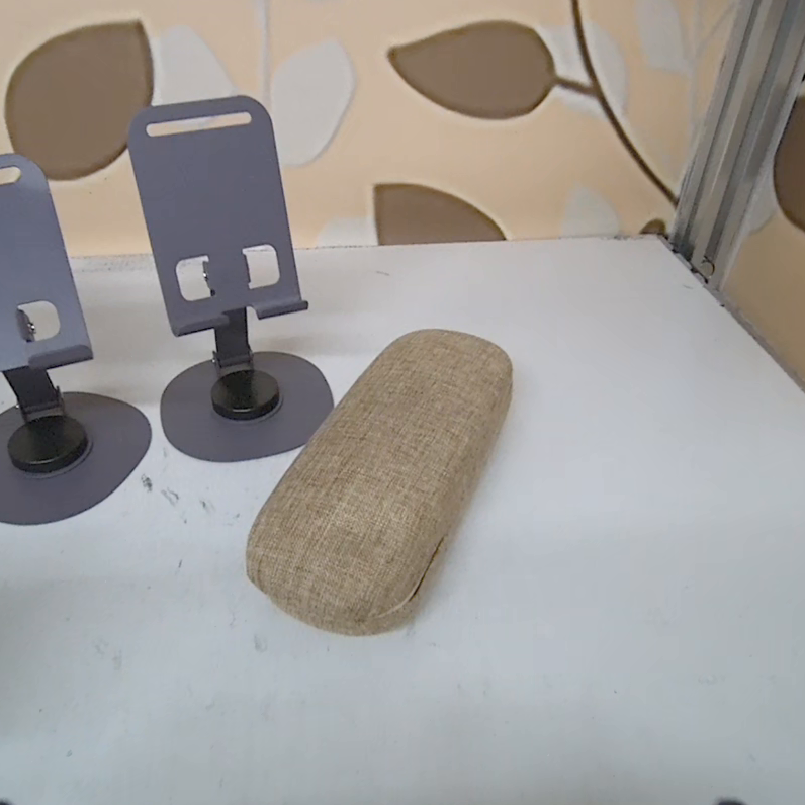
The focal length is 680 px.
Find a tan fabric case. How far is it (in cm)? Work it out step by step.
Position in the image: (355, 523)
Opposite edges: (311, 440), (461, 513)
Size in the image = √((461 - 311)² + (513 - 440)²) = 167 px
Physical size ≈ 6.1 cm
Distance = focal length · physical size / size in the image = 680 · 6.1 / 167 = 24.8 cm
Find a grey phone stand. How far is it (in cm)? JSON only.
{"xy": [248, 405], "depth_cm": 32.4}
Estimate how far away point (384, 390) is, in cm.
27.8
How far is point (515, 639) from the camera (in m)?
0.236
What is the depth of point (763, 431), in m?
0.318
